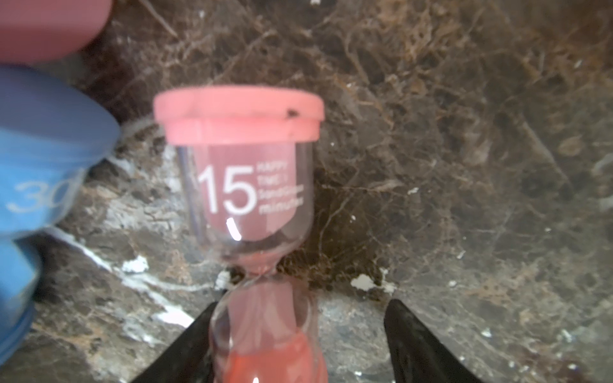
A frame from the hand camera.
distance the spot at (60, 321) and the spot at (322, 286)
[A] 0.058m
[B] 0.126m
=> [B]
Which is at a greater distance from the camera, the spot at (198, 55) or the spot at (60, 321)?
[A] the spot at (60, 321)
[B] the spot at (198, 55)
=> [A]
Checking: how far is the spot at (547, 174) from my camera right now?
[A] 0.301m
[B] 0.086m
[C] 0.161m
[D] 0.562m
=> [B]
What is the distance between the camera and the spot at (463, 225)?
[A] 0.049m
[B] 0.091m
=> [B]
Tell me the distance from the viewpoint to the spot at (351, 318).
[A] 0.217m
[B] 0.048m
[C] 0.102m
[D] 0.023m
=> [C]
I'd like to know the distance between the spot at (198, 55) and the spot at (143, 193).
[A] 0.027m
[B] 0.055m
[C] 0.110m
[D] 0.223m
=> [B]
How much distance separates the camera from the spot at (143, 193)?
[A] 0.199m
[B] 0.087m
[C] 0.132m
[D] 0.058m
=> [B]
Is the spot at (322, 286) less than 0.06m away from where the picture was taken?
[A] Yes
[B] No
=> [B]
